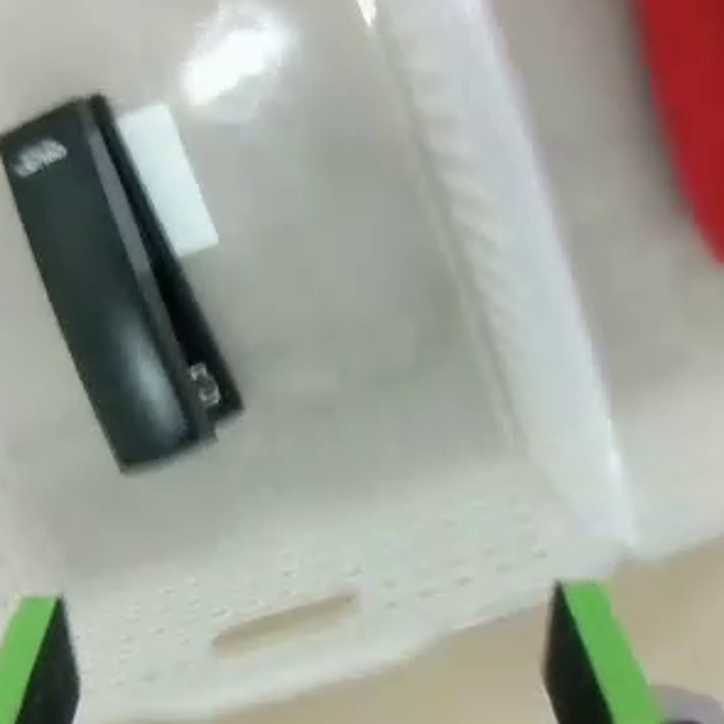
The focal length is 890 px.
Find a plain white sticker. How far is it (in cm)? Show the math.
Location: (153, 138)
Endpoints: (139, 108), (197, 252)
Span in pixels = √((197 - 139)² + (252 - 108)²) = 155 px
Actual span ≈ 5.2 cm
Depth = focal length · actual span / span in pixels = 890 · 5.2 / 155 = 29.9 cm
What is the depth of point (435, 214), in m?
0.29
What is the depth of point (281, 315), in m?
0.30
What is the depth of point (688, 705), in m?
0.10
